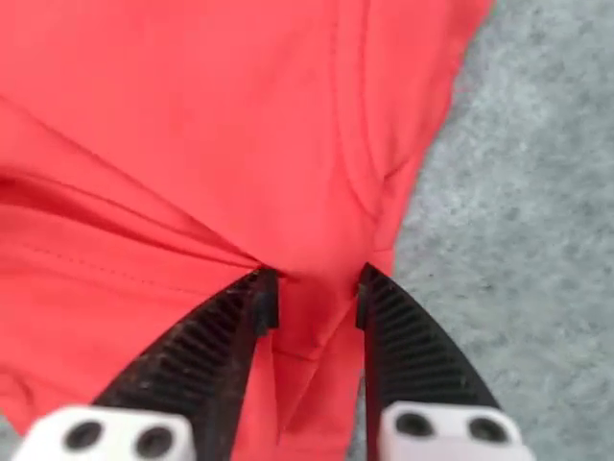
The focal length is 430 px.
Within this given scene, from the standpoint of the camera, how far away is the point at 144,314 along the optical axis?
0.137 metres

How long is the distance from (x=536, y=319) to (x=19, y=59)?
0.174 meters

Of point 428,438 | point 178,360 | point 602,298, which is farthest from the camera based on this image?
point 602,298

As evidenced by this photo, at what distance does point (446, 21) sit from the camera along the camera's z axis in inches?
4.38

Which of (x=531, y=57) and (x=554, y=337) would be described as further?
(x=554, y=337)

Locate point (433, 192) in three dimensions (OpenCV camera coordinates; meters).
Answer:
(0.040, -0.010, 0.132)

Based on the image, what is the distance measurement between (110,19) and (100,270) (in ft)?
0.233

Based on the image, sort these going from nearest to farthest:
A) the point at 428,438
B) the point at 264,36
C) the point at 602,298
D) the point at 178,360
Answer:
the point at 428,438
the point at 178,360
the point at 264,36
the point at 602,298

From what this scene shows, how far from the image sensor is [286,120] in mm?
122

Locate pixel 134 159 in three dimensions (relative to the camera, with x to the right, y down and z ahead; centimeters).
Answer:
(-4.7, -1.8, 12.3)

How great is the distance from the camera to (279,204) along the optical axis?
12.7 centimetres

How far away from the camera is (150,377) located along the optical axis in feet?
0.284

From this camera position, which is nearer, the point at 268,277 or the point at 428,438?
the point at 428,438

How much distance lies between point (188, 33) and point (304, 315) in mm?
88

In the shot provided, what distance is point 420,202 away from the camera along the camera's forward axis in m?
0.132

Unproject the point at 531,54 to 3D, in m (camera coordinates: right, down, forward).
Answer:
(0.063, -0.046, 0.119)

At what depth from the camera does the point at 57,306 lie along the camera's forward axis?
137 mm

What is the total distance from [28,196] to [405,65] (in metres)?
0.112

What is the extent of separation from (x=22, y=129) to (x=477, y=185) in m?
0.131

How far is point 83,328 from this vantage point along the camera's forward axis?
138mm

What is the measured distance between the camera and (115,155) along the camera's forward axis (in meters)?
0.122

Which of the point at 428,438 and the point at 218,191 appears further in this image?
the point at 218,191

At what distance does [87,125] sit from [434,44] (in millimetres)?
95
